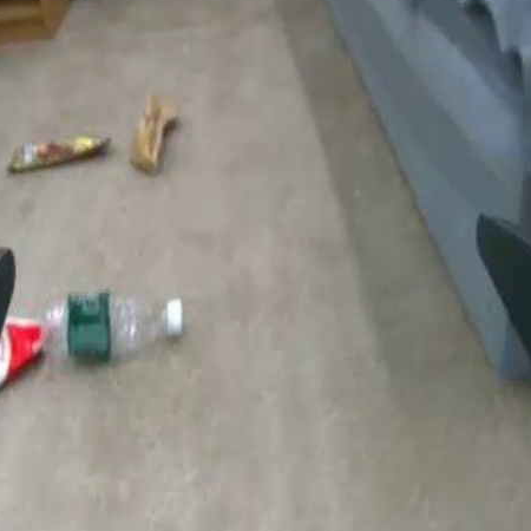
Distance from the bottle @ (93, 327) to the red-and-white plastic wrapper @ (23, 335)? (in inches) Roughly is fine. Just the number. 4
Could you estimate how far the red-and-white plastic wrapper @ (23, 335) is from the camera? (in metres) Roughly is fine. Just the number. 0.75
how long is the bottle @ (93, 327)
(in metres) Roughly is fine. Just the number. 0.18
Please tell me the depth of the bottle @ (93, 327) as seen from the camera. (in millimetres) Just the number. 717
